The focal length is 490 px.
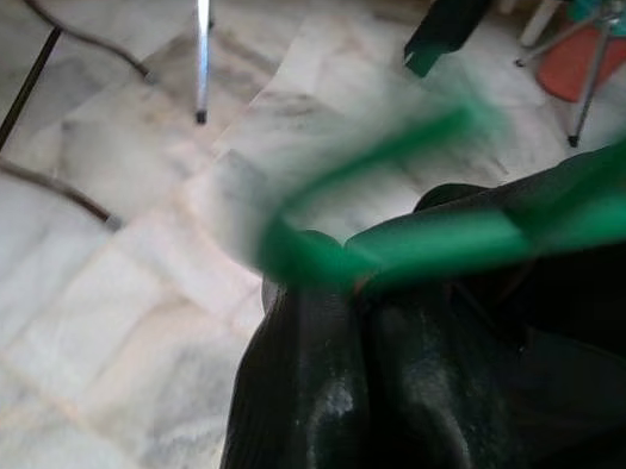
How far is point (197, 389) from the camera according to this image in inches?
30.38

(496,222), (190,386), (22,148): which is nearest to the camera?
(496,222)

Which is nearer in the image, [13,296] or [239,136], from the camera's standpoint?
[13,296]

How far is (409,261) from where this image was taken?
0.066m

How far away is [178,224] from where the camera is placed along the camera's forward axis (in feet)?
3.080

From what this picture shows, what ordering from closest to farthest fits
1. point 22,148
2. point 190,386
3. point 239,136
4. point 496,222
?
1. point 496,222
2. point 190,386
3. point 22,148
4. point 239,136

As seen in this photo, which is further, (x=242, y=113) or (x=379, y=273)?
(x=242, y=113)

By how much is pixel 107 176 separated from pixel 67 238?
0.160 metres

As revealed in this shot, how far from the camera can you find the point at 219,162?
3.466 feet

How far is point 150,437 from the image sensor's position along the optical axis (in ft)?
2.354

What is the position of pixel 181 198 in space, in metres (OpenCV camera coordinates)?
(-0.267, -0.074, 0.978)

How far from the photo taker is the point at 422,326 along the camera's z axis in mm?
61

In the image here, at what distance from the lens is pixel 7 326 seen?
2.513 feet

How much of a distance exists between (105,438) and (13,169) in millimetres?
461

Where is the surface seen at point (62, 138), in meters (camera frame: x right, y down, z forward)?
(-0.524, -0.201, 0.996)

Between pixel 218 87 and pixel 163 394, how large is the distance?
76.8cm

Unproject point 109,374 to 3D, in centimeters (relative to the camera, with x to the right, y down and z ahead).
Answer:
(-32.0, 22.0, 75.6)

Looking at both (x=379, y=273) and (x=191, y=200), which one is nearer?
(x=379, y=273)

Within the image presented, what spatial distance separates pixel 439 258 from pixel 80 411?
2.595 ft

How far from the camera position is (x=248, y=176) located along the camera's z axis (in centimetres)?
104.9

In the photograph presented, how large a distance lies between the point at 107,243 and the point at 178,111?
39.3 cm

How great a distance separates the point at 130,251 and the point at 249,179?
29.8 cm

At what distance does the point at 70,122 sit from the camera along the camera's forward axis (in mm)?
1028
